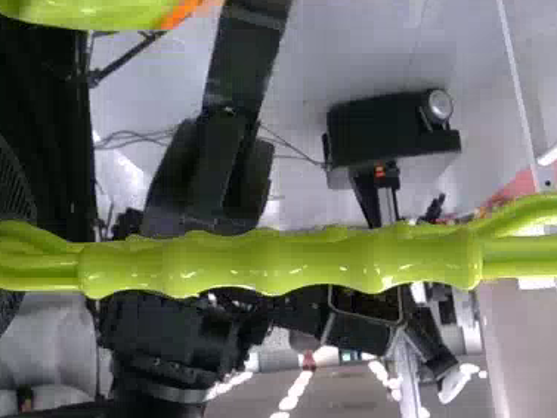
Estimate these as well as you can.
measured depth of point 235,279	13.7 centimeters
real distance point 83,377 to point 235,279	128.1 centimeters
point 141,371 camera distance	36.5 centimeters
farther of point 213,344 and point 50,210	point 50,210
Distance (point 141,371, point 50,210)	89.5 centimeters
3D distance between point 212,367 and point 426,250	26.1 centimeters
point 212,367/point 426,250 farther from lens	point 212,367
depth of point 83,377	128.3 centimeters
